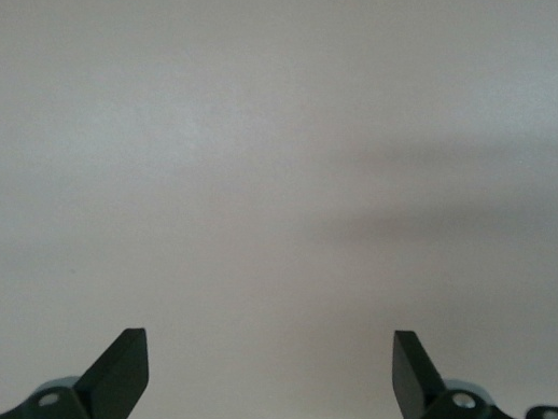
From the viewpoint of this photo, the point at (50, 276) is 60.7 cm away.
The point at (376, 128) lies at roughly 53.8 cm from the camera.
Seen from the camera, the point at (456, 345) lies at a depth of 57.3 cm.
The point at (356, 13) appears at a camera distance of 52.1 cm.
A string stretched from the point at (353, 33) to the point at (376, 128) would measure 12.4 cm.
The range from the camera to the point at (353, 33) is 52.5 cm.
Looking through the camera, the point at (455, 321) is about 56.9 cm away.
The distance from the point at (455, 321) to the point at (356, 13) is 43.3 cm.
